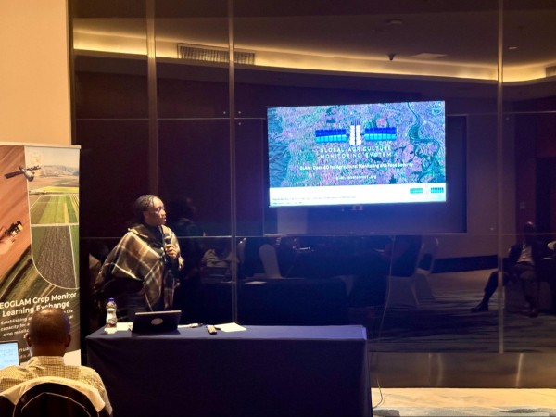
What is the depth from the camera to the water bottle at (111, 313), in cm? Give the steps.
Edge pixels: (111, 298), (111, 333)
Real span parallel to the image plane ≈ 21.3 cm
Span in pixels = 333 − 298 = 35 px
Focal length ≈ 700 px
Distance = focal length × real span ÷ span in pixels = 700 × 21.3 ÷ 35 = 426.0 cm
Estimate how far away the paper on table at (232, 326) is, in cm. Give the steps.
Edge pixels: (216, 329), (245, 327)
Real span parallel to the image plane ≈ 16.8 cm
Span in pixels = √((245 − 216)² + (329 − 327)²) = 29 px
Distance = focal length × real span ÷ span in pixels = 700 × 16.8 ÷ 29 = 405.5 cm
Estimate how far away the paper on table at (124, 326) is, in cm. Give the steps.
Edge pixels: (116, 326), (132, 326)
Real span parallel to the image plane ≈ 9.9 cm
Span in pixels = 132 − 116 = 16 px
Distance = focal length × real span ÷ span in pixels = 700 × 9.9 ÷ 16 = 433.1 cm
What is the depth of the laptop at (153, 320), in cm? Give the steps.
Edge pixels: (132, 324), (179, 321)
Real span parallel to the image plane ≈ 27.7 cm
Span in pixels = √((179 − 132)² + (324 − 321)²) = 47 px
Distance = focal length × real span ÷ span in pixels = 700 × 27.7 ÷ 47 = 412.6 cm
